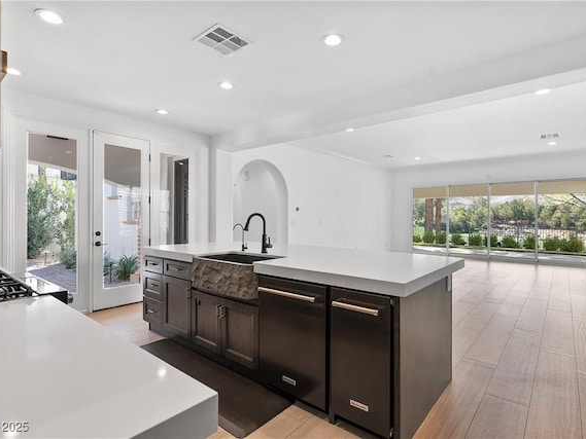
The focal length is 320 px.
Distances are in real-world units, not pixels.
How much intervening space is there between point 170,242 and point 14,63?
9.00 ft

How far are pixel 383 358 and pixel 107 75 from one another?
3393 millimetres

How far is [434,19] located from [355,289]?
1.90 metres

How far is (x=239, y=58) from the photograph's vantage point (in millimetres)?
2770

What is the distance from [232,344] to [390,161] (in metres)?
7.48

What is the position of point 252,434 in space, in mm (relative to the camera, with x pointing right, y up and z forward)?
(-230, -1241, 1871)

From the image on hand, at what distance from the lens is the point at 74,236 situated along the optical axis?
4.01 m

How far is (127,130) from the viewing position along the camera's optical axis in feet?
14.5

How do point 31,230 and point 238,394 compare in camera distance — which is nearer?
point 238,394

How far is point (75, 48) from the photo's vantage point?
2.63 meters

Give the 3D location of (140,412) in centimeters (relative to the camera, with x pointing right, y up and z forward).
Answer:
(-26, -33, 56)

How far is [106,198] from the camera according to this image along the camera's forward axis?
4.28m

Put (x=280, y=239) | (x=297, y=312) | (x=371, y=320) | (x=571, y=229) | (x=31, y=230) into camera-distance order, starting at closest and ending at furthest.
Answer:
(x=371, y=320), (x=297, y=312), (x=31, y=230), (x=280, y=239), (x=571, y=229)

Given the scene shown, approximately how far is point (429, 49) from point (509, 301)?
3820mm

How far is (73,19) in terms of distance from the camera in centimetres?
225

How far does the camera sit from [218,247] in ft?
11.0

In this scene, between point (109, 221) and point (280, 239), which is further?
point (280, 239)

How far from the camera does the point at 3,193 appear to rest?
347cm

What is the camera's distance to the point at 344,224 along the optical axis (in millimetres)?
8200

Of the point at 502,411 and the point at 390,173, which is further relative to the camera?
the point at 390,173

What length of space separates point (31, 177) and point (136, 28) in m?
2.43

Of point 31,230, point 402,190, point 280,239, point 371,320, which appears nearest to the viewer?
point 371,320

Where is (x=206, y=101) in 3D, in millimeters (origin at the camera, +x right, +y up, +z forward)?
(-1012, 1392, 3819)
